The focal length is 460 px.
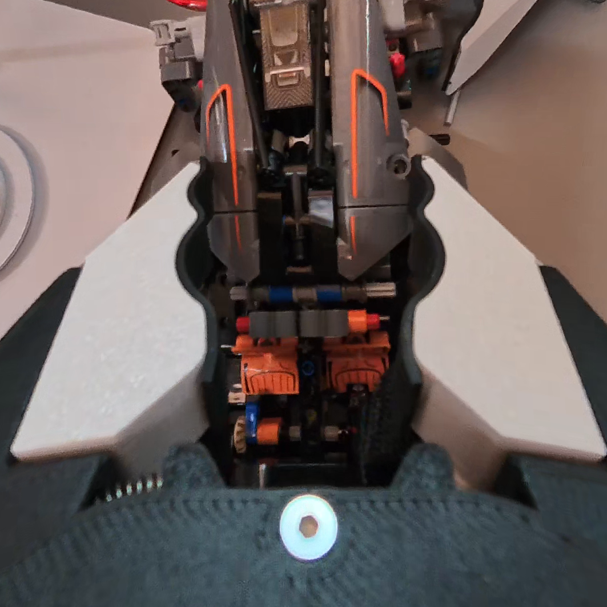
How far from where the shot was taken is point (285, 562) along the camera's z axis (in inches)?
2.11

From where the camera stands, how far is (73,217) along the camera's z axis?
0.212 metres

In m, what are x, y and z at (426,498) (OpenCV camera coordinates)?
(0.014, 0.020, 0.057)

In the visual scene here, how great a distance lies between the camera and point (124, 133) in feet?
0.685

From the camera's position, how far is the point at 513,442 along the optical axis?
0.216 ft

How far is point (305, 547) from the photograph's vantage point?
6.0cm

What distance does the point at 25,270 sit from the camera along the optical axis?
21.5 centimetres

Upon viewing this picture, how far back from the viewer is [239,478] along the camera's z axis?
0.168 m

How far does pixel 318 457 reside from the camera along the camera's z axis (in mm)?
169

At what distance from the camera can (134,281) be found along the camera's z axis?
8.8cm
